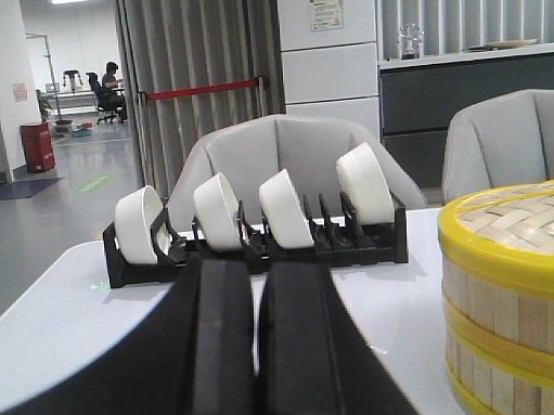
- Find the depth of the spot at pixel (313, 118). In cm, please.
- It's about 110.4cm away.
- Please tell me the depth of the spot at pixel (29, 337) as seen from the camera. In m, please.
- 0.607m from the camera.
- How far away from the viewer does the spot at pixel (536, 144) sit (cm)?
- The camera is 111.1cm from the spot at pixel (536, 144).
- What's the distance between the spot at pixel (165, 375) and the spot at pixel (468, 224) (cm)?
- ~37.9cm
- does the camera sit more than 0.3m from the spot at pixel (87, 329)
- Yes
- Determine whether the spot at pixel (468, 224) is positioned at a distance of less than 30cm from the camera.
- No
